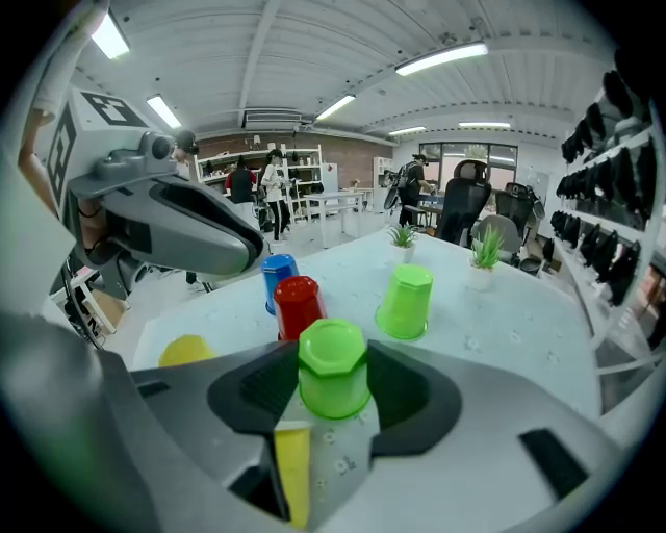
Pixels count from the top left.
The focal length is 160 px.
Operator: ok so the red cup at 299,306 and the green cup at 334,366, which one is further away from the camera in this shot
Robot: the red cup
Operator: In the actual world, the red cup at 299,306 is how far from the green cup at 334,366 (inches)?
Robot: 2.7 in
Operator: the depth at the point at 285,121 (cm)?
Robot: 284.2 cm
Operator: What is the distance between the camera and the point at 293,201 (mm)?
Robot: 3815 mm
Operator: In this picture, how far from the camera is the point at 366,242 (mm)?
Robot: 469 mm
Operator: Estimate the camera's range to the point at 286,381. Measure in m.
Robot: 0.077 m
